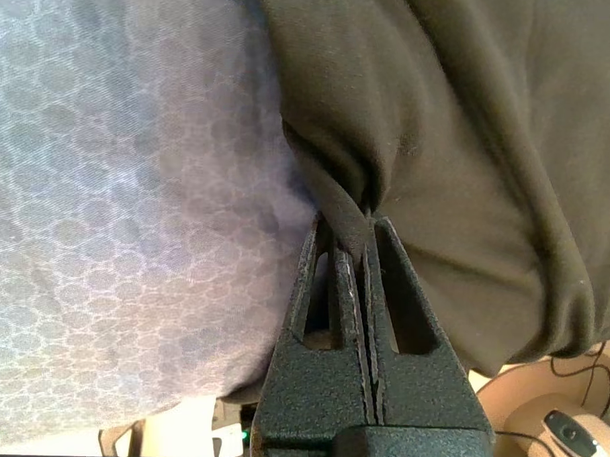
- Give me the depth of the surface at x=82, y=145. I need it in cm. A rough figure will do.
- Maybe 10 centimeters.
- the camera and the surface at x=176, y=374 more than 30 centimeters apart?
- No.
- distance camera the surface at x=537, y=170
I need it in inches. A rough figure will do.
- About 6 inches.
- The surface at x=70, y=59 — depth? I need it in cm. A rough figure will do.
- Approximately 10 centimeters.
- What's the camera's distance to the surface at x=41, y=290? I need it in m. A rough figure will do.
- It's about 0.12 meters away.
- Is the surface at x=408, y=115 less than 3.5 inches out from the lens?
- No.
